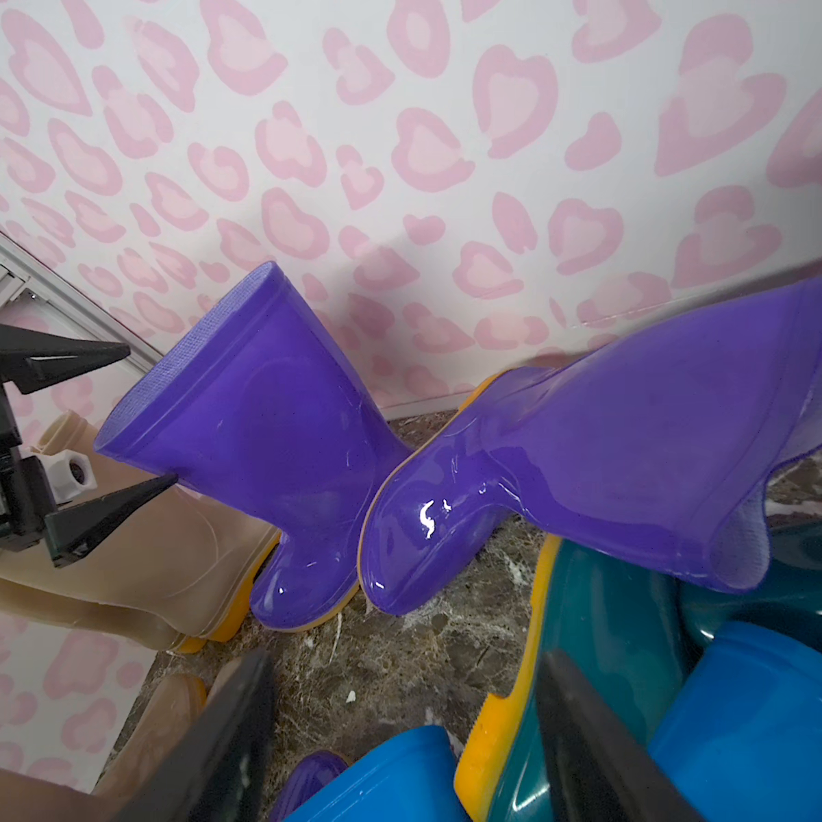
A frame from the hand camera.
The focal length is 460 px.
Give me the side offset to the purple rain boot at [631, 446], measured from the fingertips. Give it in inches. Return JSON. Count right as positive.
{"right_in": 4.6}
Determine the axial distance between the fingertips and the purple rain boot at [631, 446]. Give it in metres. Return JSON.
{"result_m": 0.142}
